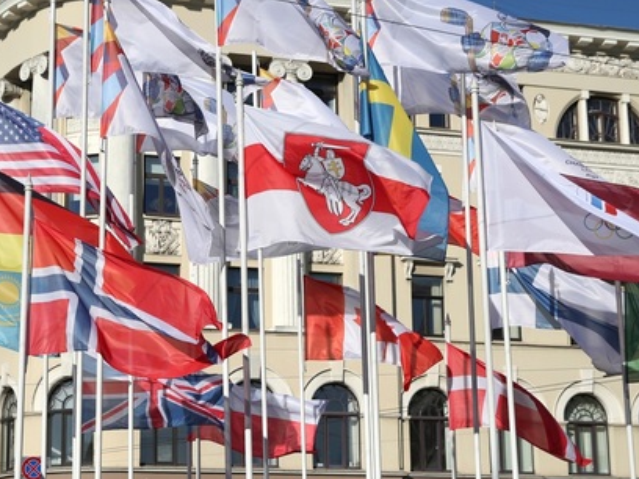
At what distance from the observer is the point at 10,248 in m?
20.8

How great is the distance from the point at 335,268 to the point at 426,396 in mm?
4788

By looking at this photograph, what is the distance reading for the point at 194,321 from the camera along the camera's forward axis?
62.9 feet

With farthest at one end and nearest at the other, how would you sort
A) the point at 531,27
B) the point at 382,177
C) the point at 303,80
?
the point at 303,80, the point at 531,27, the point at 382,177

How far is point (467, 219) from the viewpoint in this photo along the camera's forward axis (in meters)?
23.2

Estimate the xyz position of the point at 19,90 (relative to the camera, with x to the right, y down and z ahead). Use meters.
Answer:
(-9.35, -4.67, 45.00)

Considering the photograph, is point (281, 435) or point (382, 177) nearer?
point (382, 177)

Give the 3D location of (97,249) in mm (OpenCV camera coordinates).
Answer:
(-3092, 140, 20143)

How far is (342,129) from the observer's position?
65.6ft

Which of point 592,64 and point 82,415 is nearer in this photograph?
point 82,415

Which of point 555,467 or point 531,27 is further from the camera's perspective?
point 555,467

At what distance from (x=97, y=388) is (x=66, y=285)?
291 cm

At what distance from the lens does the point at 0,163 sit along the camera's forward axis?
2358 cm

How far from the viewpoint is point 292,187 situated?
19.1 meters

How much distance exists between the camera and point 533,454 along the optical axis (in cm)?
4500

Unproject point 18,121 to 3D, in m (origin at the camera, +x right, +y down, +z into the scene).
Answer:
(-4.97, -1.95, 23.77)

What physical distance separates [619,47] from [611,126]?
256cm

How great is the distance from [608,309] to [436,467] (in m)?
22.1

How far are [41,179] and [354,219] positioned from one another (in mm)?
7257

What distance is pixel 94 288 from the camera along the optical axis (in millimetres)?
19413

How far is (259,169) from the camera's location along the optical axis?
1920 cm

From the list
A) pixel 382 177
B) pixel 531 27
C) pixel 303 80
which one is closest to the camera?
pixel 382 177

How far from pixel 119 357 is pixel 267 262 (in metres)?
24.9
